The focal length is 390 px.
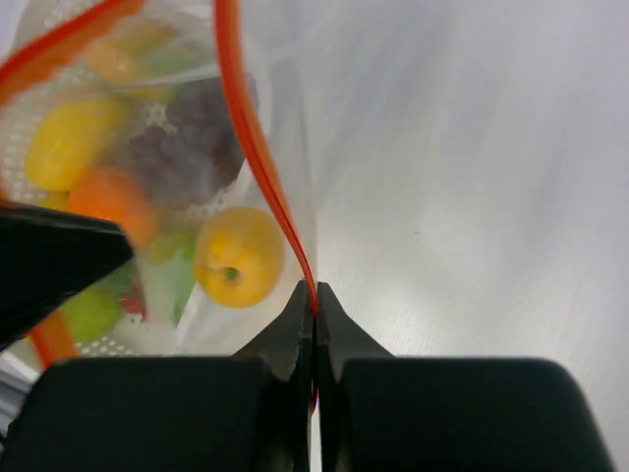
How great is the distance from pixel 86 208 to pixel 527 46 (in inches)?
15.53

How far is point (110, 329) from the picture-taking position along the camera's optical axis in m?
0.394

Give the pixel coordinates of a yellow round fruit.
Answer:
(238, 256)

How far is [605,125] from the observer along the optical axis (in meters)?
0.294

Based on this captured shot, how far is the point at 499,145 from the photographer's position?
0.313 m

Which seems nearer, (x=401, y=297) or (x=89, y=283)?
(x=89, y=283)

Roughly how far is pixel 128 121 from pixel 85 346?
0.222m

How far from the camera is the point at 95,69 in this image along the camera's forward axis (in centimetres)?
34.2

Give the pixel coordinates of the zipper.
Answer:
[253, 138]

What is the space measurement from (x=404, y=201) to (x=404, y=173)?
0.024m

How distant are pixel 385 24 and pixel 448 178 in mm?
140

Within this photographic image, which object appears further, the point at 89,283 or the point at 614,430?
the point at 614,430

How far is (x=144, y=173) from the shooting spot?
0.354 meters

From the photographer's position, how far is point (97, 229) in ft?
0.462

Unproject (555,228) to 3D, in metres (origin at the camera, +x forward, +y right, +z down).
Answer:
(0.311, 0.194, -0.009)

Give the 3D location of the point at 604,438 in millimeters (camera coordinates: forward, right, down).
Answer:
(324, 244, 168)

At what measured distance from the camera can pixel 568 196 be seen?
306mm

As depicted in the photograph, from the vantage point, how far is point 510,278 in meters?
0.325

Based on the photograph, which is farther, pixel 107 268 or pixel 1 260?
pixel 107 268
